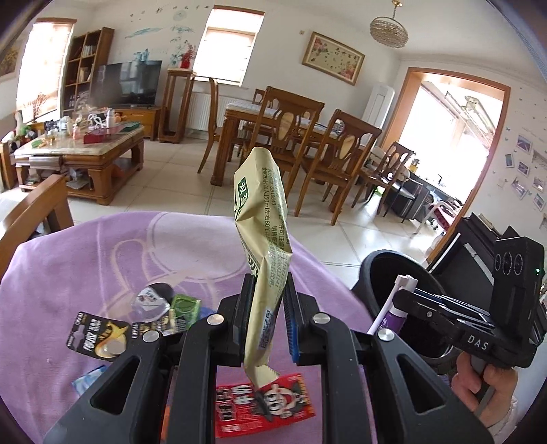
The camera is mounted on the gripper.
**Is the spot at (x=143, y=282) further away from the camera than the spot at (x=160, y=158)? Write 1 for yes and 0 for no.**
0

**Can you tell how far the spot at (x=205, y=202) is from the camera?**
Approximately 1.72 meters.

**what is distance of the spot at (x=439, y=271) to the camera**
Looks like 1.63 meters.

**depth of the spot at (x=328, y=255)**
Close to 1.61 meters.

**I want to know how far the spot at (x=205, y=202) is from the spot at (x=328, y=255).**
Looks like 1.10 meters.

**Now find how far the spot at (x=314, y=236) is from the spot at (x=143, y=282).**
Close to 1.63 meters.

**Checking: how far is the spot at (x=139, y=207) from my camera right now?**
Roughly 1.41 meters.

